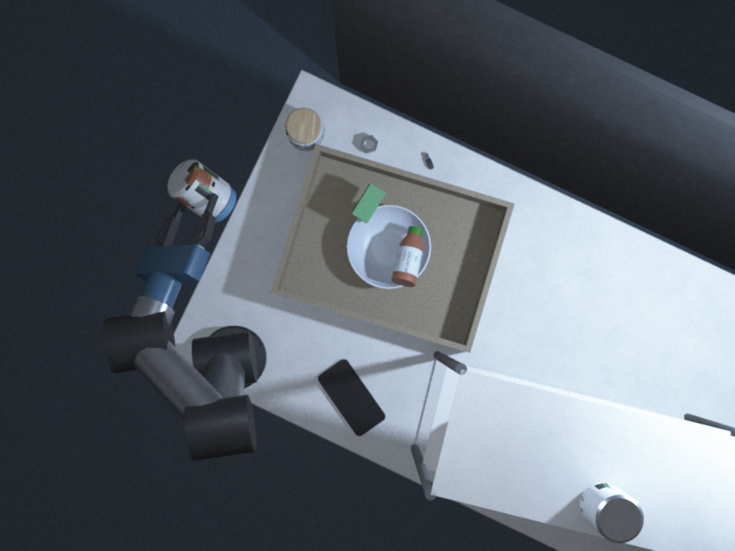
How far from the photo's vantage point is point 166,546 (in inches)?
120.94

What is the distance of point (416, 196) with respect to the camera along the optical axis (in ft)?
7.41

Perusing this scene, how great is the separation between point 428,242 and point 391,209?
0.319 feet

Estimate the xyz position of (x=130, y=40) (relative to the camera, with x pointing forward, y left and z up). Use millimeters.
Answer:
(3120, 650, 646)

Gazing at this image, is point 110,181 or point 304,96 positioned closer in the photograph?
point 304,96

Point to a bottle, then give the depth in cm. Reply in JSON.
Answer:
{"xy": [408, 258], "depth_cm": 216.8}

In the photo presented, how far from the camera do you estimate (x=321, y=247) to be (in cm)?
225.4

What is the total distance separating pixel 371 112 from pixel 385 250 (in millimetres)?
276

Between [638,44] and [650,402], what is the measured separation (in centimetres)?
125.8

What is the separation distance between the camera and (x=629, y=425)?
5.471 ft

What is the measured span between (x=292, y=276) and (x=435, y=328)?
30.1cm

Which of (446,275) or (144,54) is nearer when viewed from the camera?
(446,275)

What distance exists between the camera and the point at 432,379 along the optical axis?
7.354 feet

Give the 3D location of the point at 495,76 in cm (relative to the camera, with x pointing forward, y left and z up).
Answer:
(227.2, -25.6, 39.8)

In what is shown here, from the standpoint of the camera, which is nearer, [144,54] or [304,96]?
[304,96]

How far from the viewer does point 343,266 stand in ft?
7.39

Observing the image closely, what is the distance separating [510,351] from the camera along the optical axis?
2.25 meters

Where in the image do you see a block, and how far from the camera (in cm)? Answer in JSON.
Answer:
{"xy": [368, 203], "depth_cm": 217.6}

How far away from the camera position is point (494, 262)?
2.18m
